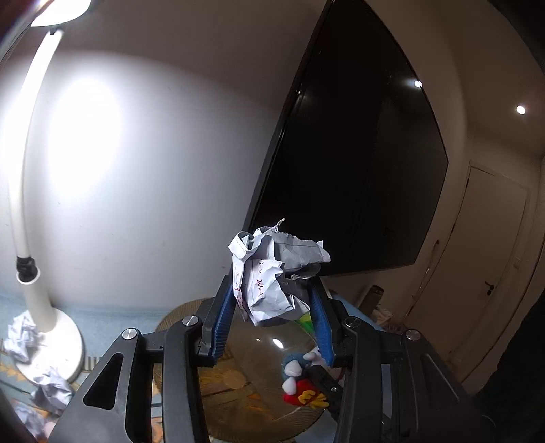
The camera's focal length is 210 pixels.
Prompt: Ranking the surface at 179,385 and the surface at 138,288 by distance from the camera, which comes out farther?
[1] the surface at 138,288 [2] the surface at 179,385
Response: [1] the surface at 138,288

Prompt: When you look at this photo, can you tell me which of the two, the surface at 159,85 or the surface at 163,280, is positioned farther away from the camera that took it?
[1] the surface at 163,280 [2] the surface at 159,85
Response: [1] the surface at 163,280

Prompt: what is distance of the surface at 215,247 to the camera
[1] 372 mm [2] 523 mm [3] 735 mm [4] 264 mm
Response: [1] 372 mm

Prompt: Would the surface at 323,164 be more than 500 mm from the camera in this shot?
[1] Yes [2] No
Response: [2] No

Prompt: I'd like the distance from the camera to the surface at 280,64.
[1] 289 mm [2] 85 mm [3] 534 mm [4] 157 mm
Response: [1] 289 mm

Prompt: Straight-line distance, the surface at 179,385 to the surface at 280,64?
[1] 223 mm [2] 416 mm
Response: [2] 416 mm

